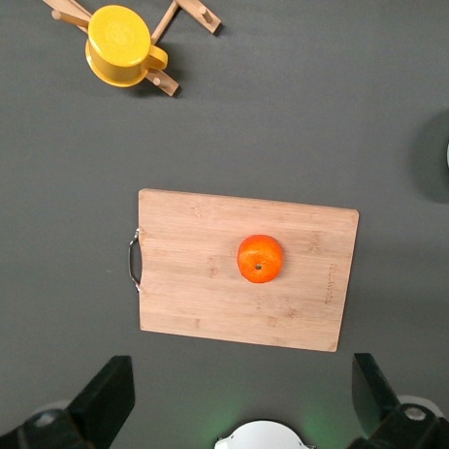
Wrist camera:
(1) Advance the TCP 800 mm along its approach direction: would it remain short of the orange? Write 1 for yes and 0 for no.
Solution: 0
